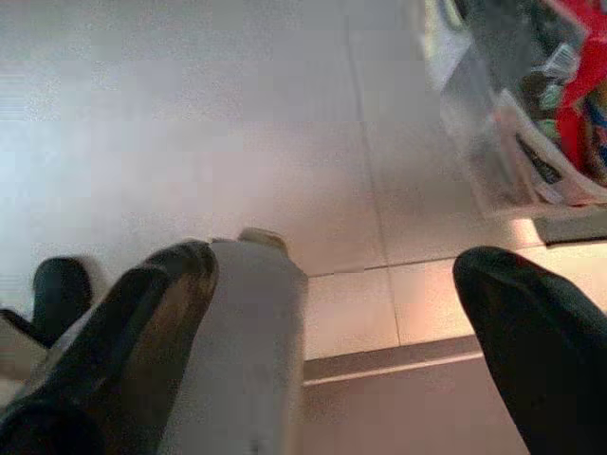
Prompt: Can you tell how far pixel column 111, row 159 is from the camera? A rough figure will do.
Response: 53cm

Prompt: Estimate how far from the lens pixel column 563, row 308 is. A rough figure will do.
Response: 7cm

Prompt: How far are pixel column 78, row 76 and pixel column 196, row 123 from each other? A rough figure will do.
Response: 17cm

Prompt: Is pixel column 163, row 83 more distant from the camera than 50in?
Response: No

